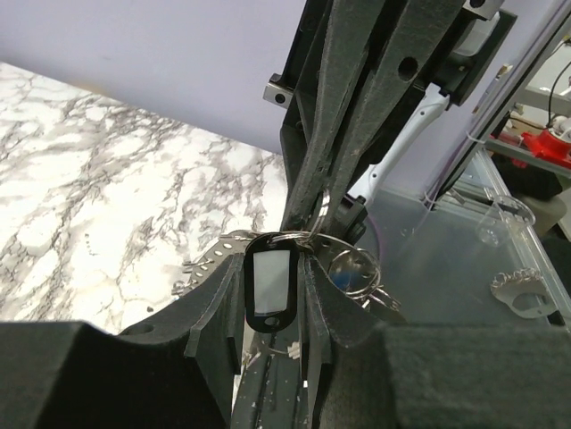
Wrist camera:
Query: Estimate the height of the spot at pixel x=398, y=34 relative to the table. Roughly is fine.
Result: Approx. 409 mm.
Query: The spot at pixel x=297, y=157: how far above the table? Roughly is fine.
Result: Approx. 341 mm.
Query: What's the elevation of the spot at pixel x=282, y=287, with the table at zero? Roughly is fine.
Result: Approx. 326 mm.
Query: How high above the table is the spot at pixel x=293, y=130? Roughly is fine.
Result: Approx. 344 mm.
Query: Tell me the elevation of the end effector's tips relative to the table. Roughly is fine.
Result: Approx. 324 mm.
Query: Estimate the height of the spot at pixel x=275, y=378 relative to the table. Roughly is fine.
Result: Approx. 0 mm.
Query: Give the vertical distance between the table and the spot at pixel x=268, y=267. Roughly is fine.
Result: Approx. 331 mm.
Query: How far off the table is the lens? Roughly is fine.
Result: Approx. 438 mm.
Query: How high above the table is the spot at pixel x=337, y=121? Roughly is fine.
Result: Approx. 376 mm.
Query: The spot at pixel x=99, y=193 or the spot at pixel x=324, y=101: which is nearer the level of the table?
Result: The spot at pixel x=99, y=193.
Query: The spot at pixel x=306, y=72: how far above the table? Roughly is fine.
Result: Approx. 375 mm.
